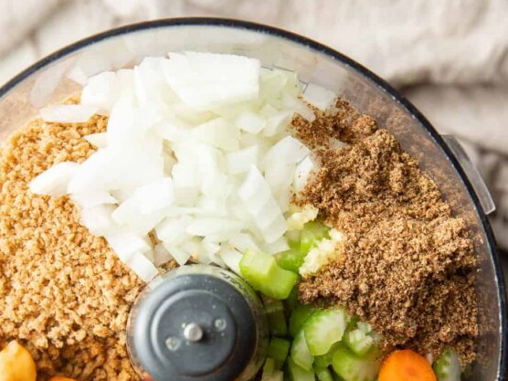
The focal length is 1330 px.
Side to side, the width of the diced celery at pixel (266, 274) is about 1.2cm.
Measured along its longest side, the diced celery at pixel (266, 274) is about 2.1cm.
